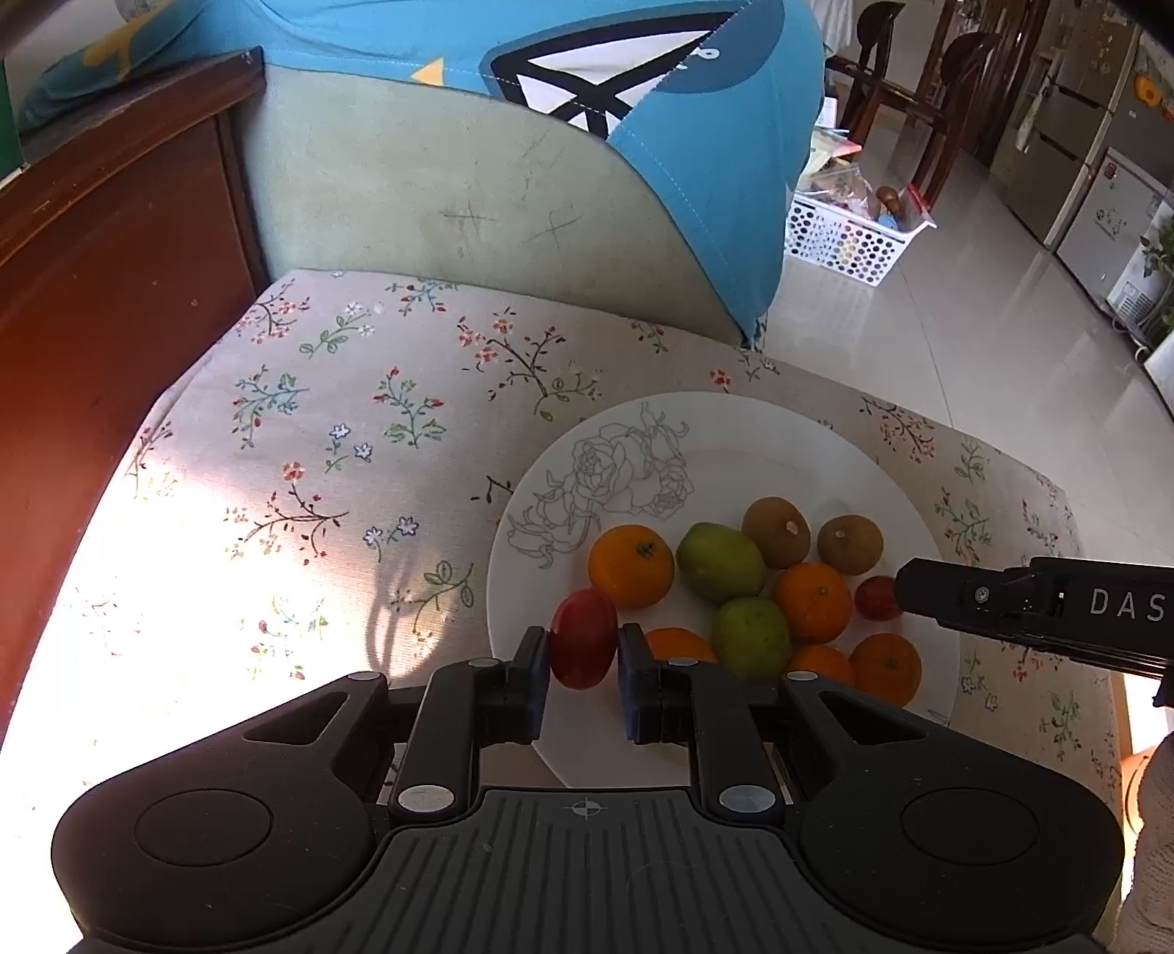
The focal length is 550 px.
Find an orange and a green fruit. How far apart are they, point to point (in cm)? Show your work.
Orange: pixel (629, 564), depth ≈ 19.1 cm
Green fruit: pixel (719, 561), depth ≈ 19.8 cm
Difference in the image plane ≈ 3.4 cm
Depth difference = 19.8 - 19.1 = 0.7 cm
Distance = sqrt(difference in the image plane^2 + depth difference^2) = sqrt(3.4^2 + 0.7^2) = 3.5 cm
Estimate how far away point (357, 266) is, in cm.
30.0
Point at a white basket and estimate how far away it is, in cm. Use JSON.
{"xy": [829, 236], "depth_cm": 98.0}
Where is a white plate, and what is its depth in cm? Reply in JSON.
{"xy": [666, 461], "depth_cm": 24.3}
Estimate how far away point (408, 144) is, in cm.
23.1
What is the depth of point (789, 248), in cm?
104.9
